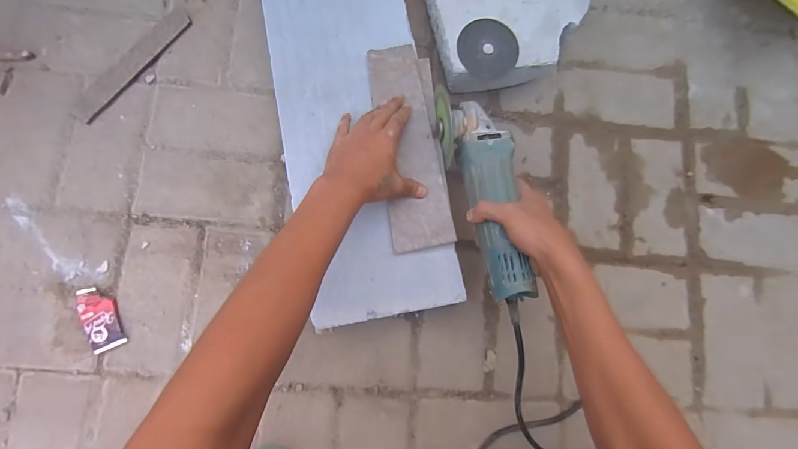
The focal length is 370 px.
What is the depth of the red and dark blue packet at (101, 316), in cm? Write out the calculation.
Edges: (89, 287), (111, 349)
Actual span ≈ 9.0 cm
Apparent span = sqrt((111 - 89)^2 + (349 - 287)^2) = 66 px
Distance from the camera = focal length * actual span / apparent span = 370 * 9.0 / 66 = 50.5 cm
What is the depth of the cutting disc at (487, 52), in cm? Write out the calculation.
Edges: (456, 49), (519, 49)
Actual span ≈ 9.1 cm
Apparent span = 519 - 456 = 63 px
Distance from the camera = focal length * actual span / apparent span = 370 * 9.1 / 63 = 53.4 cm
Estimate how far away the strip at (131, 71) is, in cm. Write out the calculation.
Edges: (76, 118), (186, 9)
Actual span ≈ 23.3 cm
Apparent span = sqrt((186 - 76)^2 + (118 - 9)^2) = 155 px
Distance from the camera = focal length * actual span / apparent span = 370 * 23.3 / 155 = 55.6 cm
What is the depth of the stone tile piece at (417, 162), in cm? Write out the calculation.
Edges: (394, 47), (425, 248)
Actual span ≈ 26.7 cm
Apparent span = sqrt((425 - 394)^2 + (248 - 47)^2) = 203 px
Distance from the camera = focal length * actual span / apparent span = 370 * 26.7 / 203 = 48.7 cm
